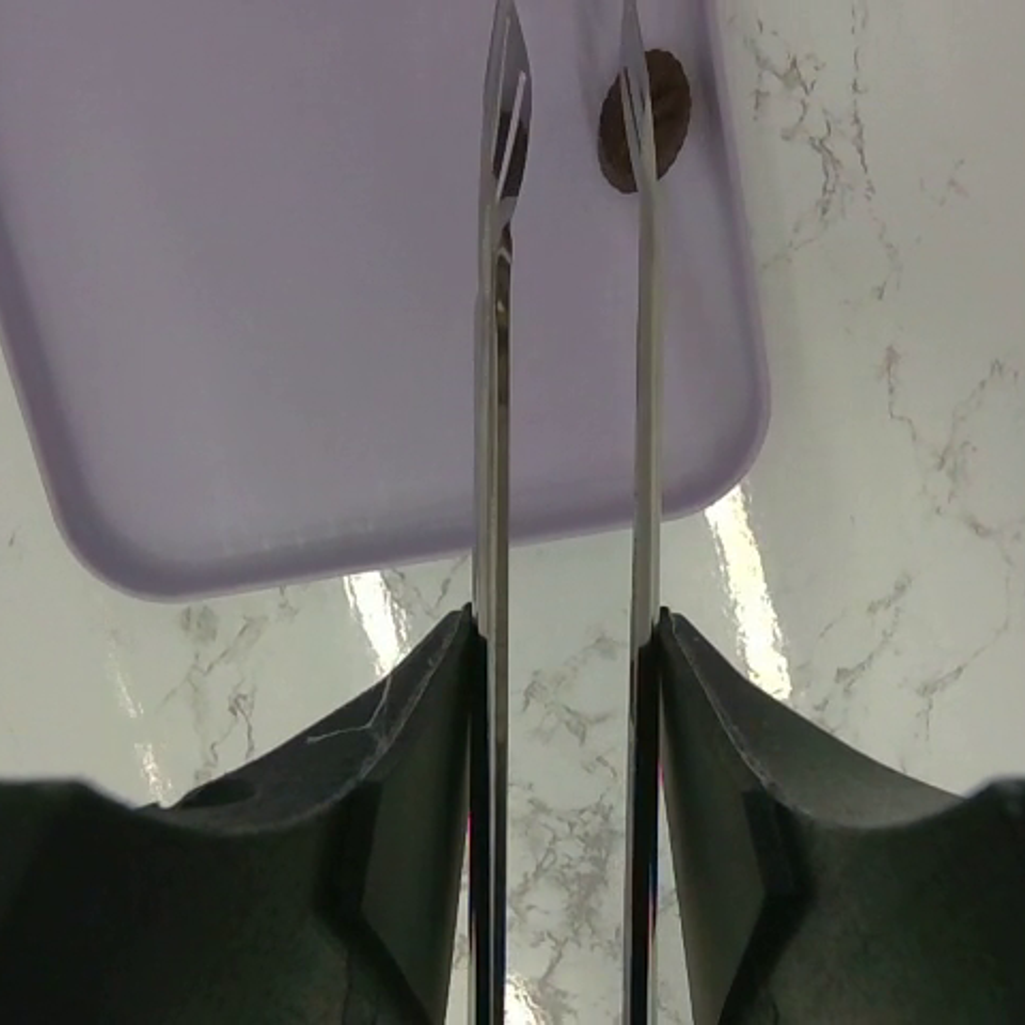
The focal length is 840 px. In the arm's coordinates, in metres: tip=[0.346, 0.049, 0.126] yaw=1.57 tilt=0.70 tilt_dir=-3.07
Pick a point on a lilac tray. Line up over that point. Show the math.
Lilac tray: pixel (221, 193)
Where the gripper would land: (589, 522)
Gap right in the image: about -0.109 m
Gap up in the image: about 0.099 m
Image right, in the arm's axes = (cos(yaw), sin(yaw)) = (cos(1.57), sin(1.57)) = (0.001, 1.000)
Image up, in the arm's axes = (-sin(yaw), cos(yaw)) = (-1.000, 0.001)
Move = gap right * image right + gap up * image up = -0.109 * (0.001, 1.000) + 0.099 * (-1.000, 0.001) = (-0.099, -0.109) m
Target = tip + move = (0.346, 0.049) + (-0.099, -0.109) = (0.247, -0.060) m
Length of the move = sqrt((-0.099)^2 + (-0.109)^2) = 0.147 m
Lined up before moving (within 0.02 m)? 0.147 >= 0.02, so no
